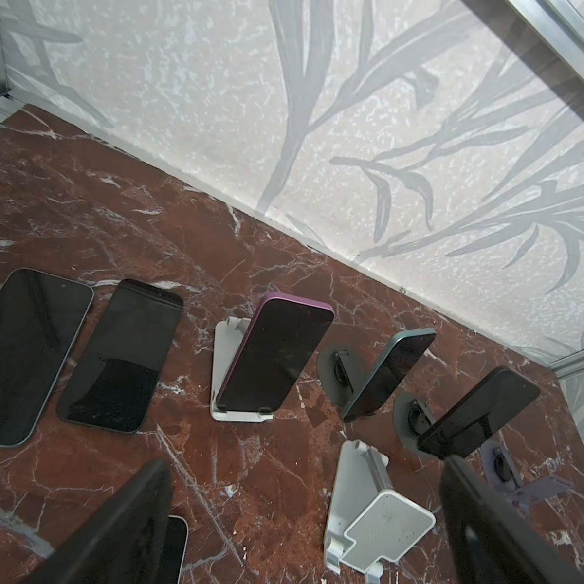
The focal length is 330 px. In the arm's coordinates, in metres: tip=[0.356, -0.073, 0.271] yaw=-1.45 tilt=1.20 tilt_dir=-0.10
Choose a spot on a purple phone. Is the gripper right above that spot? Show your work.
Purple phone: pixel (290, 323)
Spot straight below the gripper: (145, 542)
Offset right in the picture ~ 0.057 m
Offset up in the picture ~ 0.140 m
Picture right, in the arm's axes = (cos(yaw), sin(yaw)) = (cos(-1.45), sin(-1.45)) = (0.121, -0.993)
Picture up, in the arm's axes = (-sin(yaw), cos(yaw)) = (0.993, 0.121)
Move = offset right * picture right + offset up * picture up = 0.057 * (0.121, -0.993) + 0.140 * (0.993, 0.121) = (0.146, -0.040) m
New position = tip + move = (0.356, -0.073) + (0.146, -0.040) = (0.502, -0.113) m
Length of the move = sqrt(0.146**2 + (-0.040)**2) = 0.151 m
Lined up (within 0.02 m)? 0.151 >= 0.02, so no
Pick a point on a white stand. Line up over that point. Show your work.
White stand: pixel (231, 329)
Spot straight below the gripper: (145, 542)
Offset right in the picture ~ 0.040 m
Offset up in the picture ~ 0.194 m
Picture right, in the arm's axes = (cos(yaw), sin(yaw)) = (cos(-1.45), sin(-1.45)) = (0.121, -0.993)
Picture up, in the arm's axes = (-sin(yaw), cos(yaw)) = (0.993, 0.121)
Move = offset right * picture right + offset up * picture up = 0.040 * (0.121, -0.993) + 0.194 * (0.993, 0.121) = (0.197, -0.016) m
New position = tip + move = (0.356, -0.073) + (0.197, -0.016) = (0.553, -0.089) m
Length of the move = sqrt(0.197**2 + (-0.016)**2) = 0.198 m
Lined up before the move (within 0.02 m)? 0.198 >= 0.02, so no
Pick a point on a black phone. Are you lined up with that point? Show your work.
Black phone: pixel (115, 378)
Spot straight below the gripper: (145, 542)
Offset right in the picture ~ -0.062 m
Offset up in the picture ~ 0.118 m
Picture right, in the arm's axes = (cos(yaw), sin(yaw)) = (cos(-1.45), sin(-1.45)) = (0.121, -0.993)
Picture up, in the arm's axes = (-sin(yaw), cos(yaw)) = (0.993, 0.121)
Move = offset right * picture right + offset up * picture up = -0.062 * (0.121, -0.993) + 0.118 * (0.993, 0.121) = (0.110, 0.076) m
New position = tip + move = (0.356, -0.073) + (0.110, 0.076) = (0.466, 0.003) m
Length of the move = sqrt(0.110**2 + 0.076**2) = 0.134 m
Lined up (within 0.02 m)? 0.134 >= 0.02, so no
